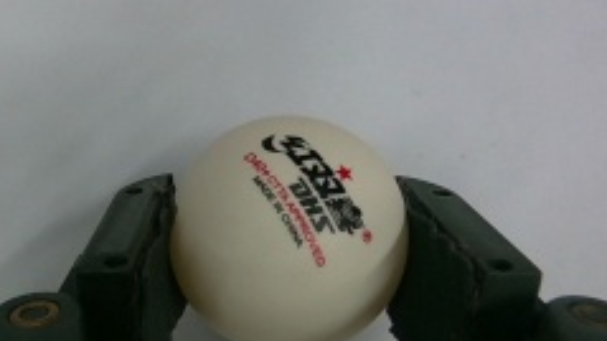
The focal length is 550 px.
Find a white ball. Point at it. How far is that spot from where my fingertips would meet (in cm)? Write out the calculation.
Where the fingertips would meet: pixel (281, 235), depth ≈ 11.2 cm
White ball: pixel (288, 232), depth ≈ 6.9 cm
Ahead = object depth − fingertip depth = 6.9 − 11.2 = -4.3 cm
Right of the fingertips ≈ -0.3 cm
Down from the fingertips ≈ -0.3 cm
Straight-line distance = √(ahead² + right² + down²) = √((-4.3)² + (-0.3)² + (-0.3)²) = 4.3 cm
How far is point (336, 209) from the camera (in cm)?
7.1
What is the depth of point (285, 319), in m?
0.070
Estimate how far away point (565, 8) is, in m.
0.141
